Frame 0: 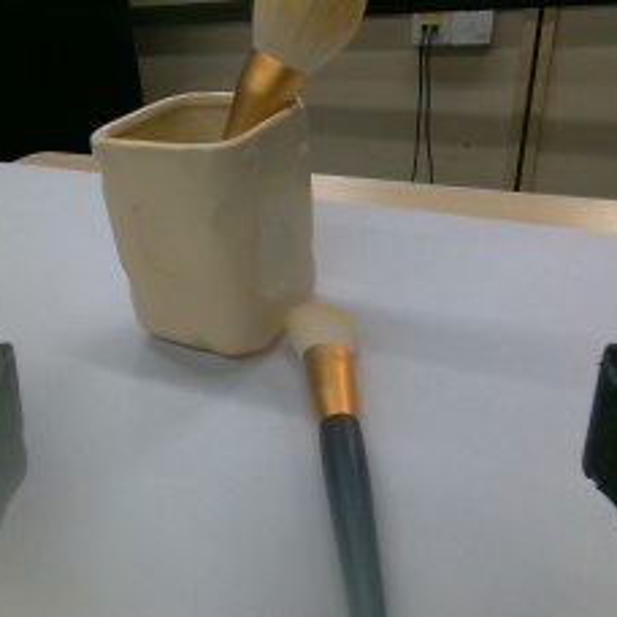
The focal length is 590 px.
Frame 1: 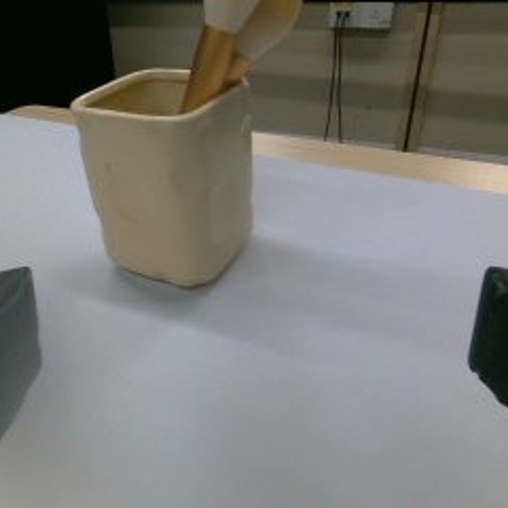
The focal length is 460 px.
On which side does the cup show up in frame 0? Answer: left
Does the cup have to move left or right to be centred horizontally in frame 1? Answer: right
